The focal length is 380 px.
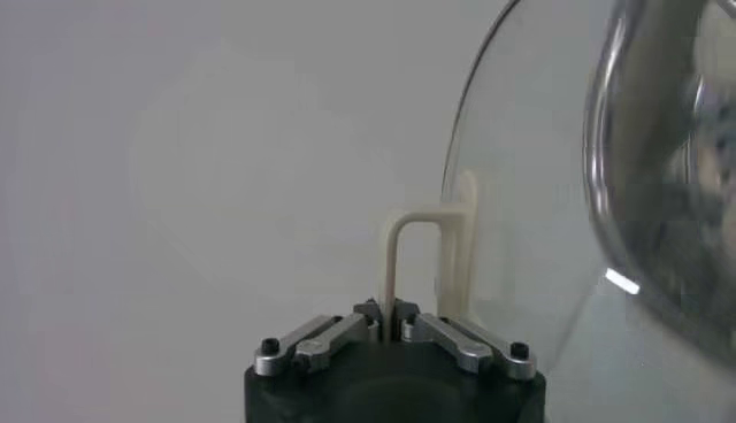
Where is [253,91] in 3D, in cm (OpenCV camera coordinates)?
(-14.5, -15.1, 46.9)

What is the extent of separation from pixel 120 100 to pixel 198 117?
102 mm

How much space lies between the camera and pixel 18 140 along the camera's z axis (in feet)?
1.614

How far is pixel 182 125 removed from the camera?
486 mm

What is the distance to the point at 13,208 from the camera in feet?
1.672

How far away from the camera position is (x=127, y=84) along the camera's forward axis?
0.473 meters

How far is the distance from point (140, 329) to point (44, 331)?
0.142 meters

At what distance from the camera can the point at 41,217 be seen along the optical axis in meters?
0.509

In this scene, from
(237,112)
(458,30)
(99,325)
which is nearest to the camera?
(458,30)

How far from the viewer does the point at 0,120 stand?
488 millimetres

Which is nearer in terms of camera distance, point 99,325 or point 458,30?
point 458,30

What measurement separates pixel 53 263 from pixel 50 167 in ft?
0.435

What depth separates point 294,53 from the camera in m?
0.452

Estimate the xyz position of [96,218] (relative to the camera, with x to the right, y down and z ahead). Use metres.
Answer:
(-0.370, 0.008, 0.505)

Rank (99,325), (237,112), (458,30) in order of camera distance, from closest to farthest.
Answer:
(458,30), (237,112), (99,325)

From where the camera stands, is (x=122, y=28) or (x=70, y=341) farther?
(x=70, y=341)

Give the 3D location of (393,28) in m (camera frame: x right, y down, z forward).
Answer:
(0.028, -0.215, 0.438)

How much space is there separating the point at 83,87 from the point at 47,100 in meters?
0.054

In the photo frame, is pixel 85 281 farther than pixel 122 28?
Yes

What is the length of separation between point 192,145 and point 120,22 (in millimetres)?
162

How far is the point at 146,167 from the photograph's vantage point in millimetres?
495

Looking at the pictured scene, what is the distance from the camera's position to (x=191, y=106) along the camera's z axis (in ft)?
1.571
